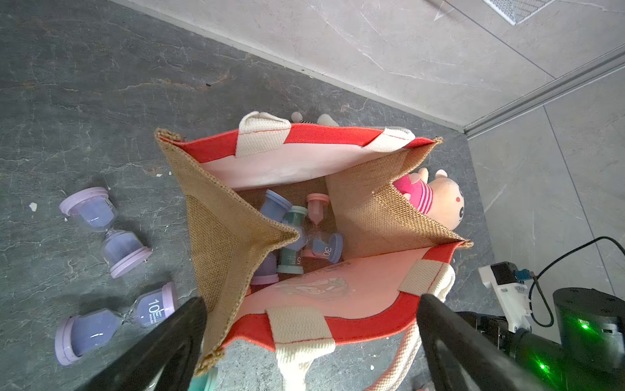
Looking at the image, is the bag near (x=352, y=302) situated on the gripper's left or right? right
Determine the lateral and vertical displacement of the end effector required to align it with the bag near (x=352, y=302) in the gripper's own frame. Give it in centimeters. 3.6 to the right, then 8.5 down
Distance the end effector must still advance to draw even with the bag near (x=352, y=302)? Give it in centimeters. 6.8
